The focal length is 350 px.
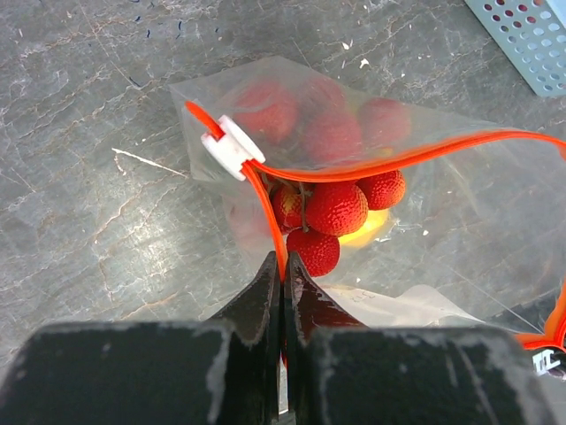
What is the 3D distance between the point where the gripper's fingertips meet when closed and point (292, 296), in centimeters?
5.5

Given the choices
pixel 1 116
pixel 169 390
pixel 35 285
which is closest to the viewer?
pixel 169 390

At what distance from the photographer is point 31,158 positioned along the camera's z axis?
289mm

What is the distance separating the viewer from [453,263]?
16.69 inches

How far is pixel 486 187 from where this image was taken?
415mm

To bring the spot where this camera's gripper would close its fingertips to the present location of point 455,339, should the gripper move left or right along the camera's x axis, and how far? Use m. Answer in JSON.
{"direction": "right", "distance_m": 0.018}

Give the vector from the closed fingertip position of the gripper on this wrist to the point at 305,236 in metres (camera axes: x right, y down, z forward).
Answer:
(0.014, -0.002, 0.083)

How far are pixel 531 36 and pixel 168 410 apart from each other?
1.445 ft

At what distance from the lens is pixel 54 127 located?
0.949 feet

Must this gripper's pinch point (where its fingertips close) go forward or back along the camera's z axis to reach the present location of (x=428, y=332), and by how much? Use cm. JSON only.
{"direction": "back", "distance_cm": 11.6}

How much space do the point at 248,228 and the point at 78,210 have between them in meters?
0.155

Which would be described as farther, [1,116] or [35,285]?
[35,285]

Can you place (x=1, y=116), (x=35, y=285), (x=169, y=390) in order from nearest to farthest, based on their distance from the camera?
(x=169, y=390) < (x=1, y=116) < (x=35, y=285)

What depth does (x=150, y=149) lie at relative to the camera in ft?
1.023

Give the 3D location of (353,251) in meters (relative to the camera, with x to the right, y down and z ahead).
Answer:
(0.072, 0.044, 0.384)

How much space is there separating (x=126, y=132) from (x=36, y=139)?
2.79 inches

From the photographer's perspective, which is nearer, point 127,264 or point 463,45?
point 127,264

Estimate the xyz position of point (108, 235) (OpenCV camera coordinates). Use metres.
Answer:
(-0.166, 0.022, 0.317)

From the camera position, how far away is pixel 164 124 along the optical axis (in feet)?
1.019

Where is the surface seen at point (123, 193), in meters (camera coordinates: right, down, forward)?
(-0.150, -0.017, 0.313)

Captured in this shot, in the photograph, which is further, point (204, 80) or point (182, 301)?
point (182, 301)

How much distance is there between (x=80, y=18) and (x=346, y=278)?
0.349 m

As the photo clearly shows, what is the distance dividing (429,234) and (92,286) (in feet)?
1.192

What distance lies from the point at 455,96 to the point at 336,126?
0.145 metres

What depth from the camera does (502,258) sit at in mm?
443

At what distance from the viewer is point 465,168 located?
402 millimetres

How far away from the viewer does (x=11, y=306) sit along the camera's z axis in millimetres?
307
